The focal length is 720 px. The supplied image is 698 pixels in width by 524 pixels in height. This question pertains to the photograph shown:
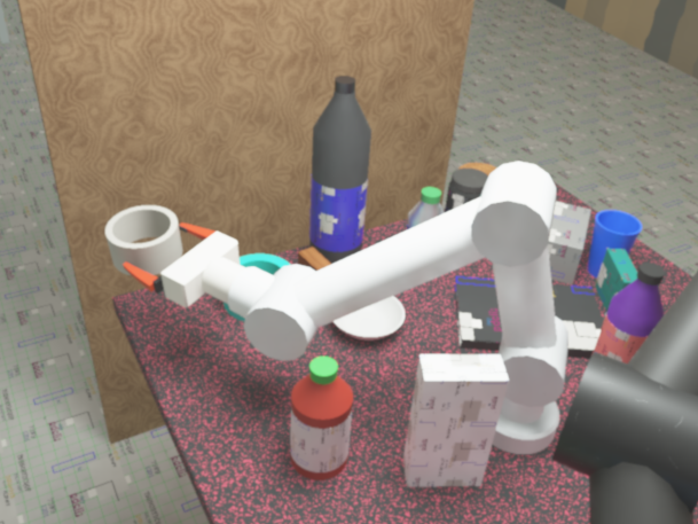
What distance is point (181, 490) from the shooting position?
5.449 feet

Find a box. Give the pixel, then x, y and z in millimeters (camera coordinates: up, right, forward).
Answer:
[453, 419], at (-170, 113, 783)

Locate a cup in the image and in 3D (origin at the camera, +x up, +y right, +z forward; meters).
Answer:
[610,237], at (0.038, 0.416, 1.148)

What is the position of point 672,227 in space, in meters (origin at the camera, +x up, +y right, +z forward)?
(0.129, 1.212, 2.706)

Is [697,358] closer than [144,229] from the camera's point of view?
Yes

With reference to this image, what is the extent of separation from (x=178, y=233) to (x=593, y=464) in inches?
25.22

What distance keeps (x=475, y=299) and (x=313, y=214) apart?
11.22 inches

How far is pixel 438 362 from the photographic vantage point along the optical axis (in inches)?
30.19

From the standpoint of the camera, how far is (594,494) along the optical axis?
48.2 cm

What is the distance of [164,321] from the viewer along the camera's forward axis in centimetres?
105.8

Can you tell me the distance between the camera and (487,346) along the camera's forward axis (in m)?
1.044

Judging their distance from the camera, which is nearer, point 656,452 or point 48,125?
point 656,452

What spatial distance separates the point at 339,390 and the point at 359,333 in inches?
10.35

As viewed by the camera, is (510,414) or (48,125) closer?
(510,414)

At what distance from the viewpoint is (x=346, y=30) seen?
1.445 meters

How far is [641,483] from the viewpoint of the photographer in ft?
1.509

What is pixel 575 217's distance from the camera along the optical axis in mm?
1221

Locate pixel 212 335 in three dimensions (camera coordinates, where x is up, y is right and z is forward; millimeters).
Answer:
(-106, -196, 1041)

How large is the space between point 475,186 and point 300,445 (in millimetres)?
517
